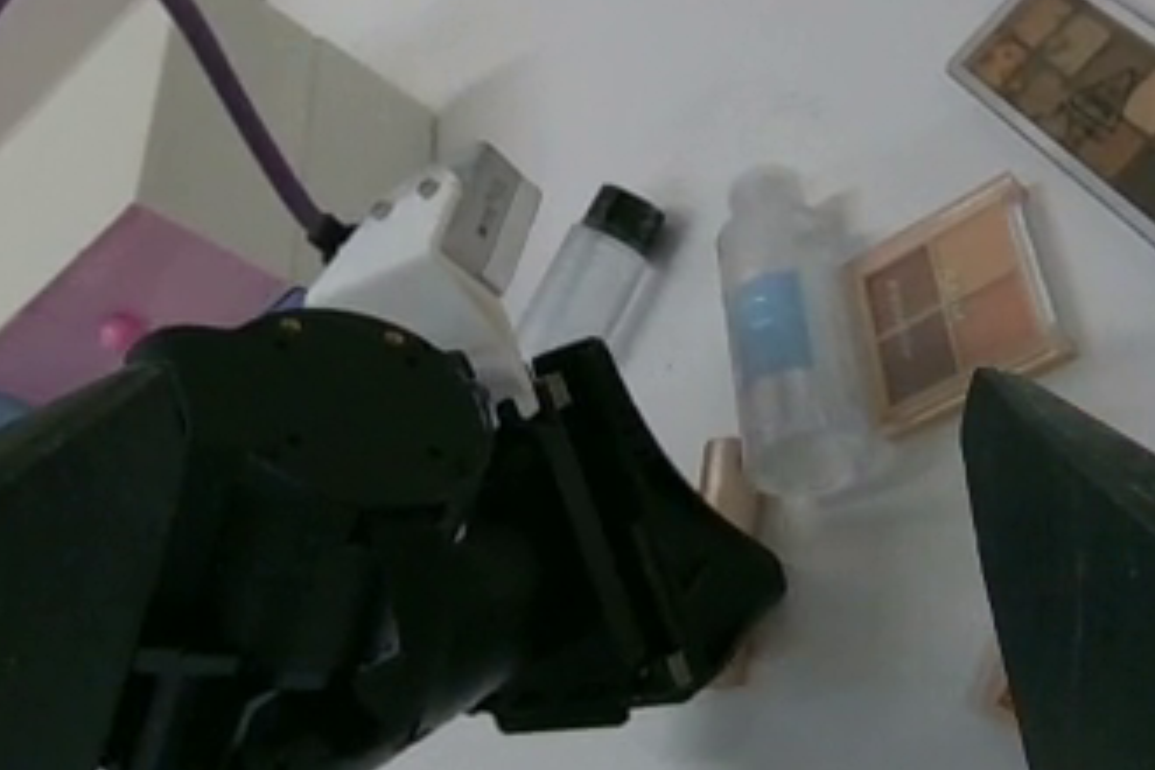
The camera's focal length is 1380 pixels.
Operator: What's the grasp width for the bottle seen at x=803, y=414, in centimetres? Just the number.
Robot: 3.6
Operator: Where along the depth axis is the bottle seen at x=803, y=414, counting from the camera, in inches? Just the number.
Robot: 16.7
